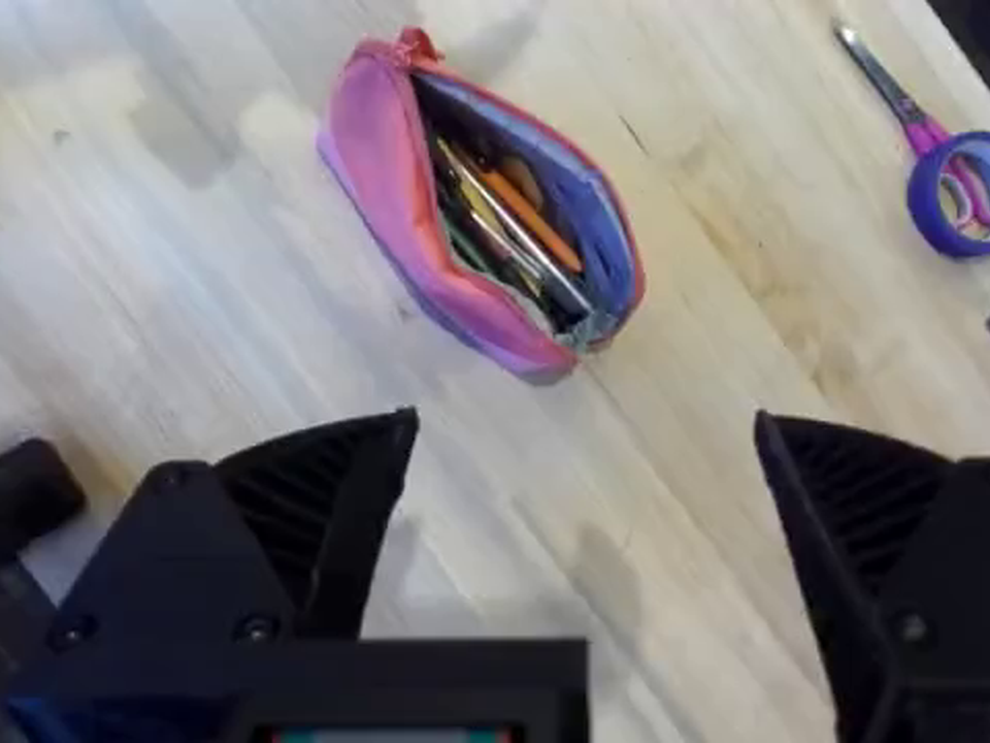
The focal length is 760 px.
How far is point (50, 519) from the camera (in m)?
0.393
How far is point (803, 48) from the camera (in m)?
0.601
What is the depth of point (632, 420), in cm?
50.4
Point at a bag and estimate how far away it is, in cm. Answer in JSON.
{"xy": [401, 100], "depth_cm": 40.0}
